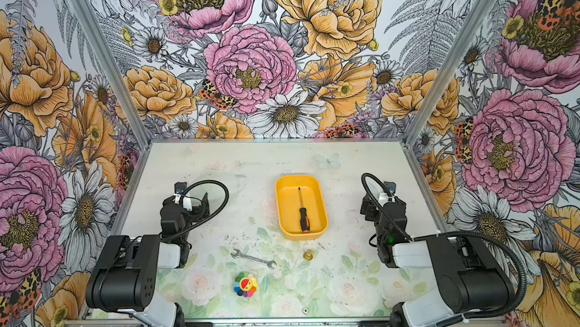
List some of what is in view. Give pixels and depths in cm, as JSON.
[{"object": "orange black handled screwdriver", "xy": [305, 224], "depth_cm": 94.7}, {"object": "rainbow flower toy", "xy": [245, 282], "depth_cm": 83.6}, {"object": "yellow plastic bin", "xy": [313, 195], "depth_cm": 105.6}, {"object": "silver metal wrench", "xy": [238, 255], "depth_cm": 90.3}]
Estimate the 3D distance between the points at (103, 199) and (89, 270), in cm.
23.1
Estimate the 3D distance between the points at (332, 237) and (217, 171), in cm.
51.6
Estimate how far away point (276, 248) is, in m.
0.924
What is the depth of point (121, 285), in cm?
45.4
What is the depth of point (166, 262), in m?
0.626
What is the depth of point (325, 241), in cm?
93.7
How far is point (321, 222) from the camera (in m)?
0.975
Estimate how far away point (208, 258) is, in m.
0.898
